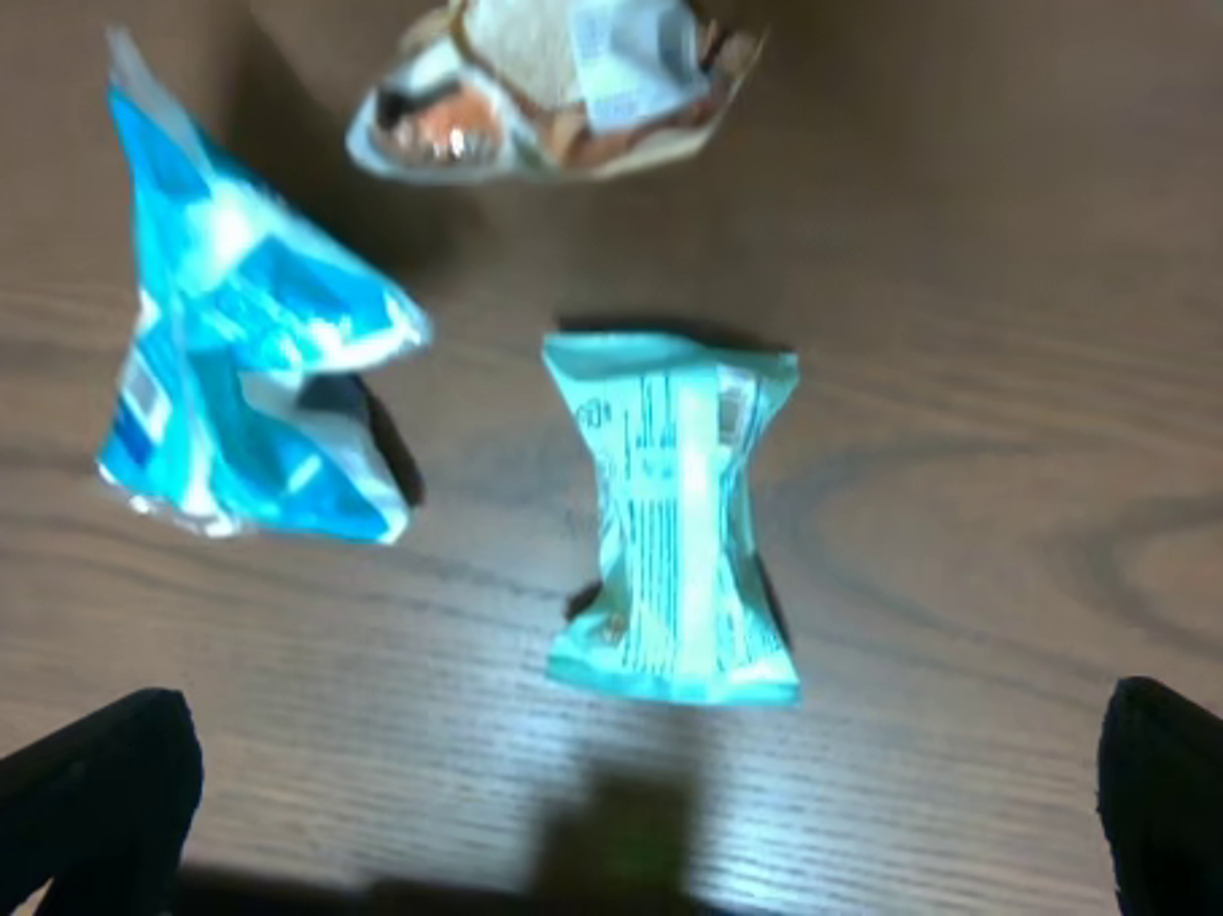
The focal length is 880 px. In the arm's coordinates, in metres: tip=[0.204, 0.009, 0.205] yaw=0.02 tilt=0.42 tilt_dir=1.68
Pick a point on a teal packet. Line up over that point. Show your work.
Teal packet: pixel (672, 515)
Where the gripper would land: (628, 520)
Gap right in the picture ~ 0.013 m
Gap up in the picture ~ 0.001 m
Picture right, in the arm's axes = (cos(yaw), sin(yaw)) = (cos(0.02), sin(0.02)) = (1.000, 0.020)
Picture up, in the arm's axes = (-sin(yaw), cos(yaw)) = (-0.020, 1.000)
Move = gap right * picture right + gap up * picture up = 0.013 * (1.000, 0.020) + 0.001 * (-0.020, 1.000) = (0.013, 0.001) m
Target = tip + move = (0.204, 0.009) + (0.013, 0.001) = (0.217, 0.010) m
Length of the move = sqrt(0.013**2 + 0.001**2) = 0.013 m
Lined up before moving (within 0.02 m)? 0.013 < 0.02, so yes
